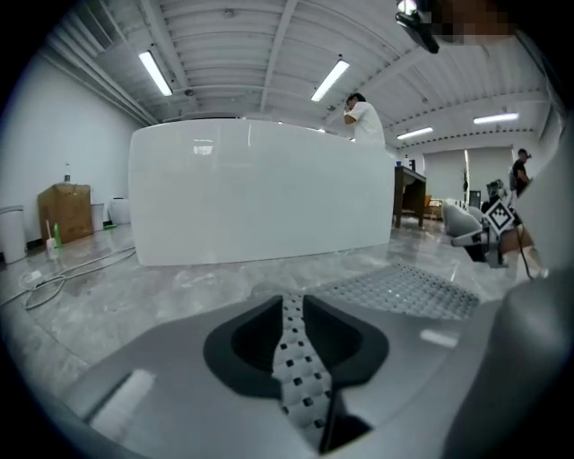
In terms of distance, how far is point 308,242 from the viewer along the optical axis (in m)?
0.565

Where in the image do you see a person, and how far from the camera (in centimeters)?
(364,117), 101.1 centimeters

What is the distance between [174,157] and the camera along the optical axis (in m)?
0.350

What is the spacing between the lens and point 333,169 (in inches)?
21.30

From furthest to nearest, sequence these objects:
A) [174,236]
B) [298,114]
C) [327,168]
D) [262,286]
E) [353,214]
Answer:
1. [298,114]
2. [353,214]
3. [327,168]
4. [174,236]
5. [262,286]

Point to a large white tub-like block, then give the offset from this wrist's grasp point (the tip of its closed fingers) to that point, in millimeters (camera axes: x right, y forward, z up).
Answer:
(261,194), offset (-112, 360, 180)

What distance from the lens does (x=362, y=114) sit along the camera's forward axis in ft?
3.292

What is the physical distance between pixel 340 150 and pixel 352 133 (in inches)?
170.52

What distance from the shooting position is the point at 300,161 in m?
0.491

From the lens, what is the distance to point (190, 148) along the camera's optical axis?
362 millimetres

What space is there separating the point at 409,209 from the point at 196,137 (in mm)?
2537

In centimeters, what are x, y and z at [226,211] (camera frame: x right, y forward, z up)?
(-22.3, 44.4, 6.4)

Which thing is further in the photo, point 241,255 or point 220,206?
point 241,255

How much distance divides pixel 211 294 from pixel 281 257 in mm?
297

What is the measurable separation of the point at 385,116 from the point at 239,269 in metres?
4.704

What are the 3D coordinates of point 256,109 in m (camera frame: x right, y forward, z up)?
(-0.831, 2.655, 2.960)

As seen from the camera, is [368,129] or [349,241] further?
[368,129]

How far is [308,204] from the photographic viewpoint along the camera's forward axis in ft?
1.748

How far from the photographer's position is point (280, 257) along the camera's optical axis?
1.751ft
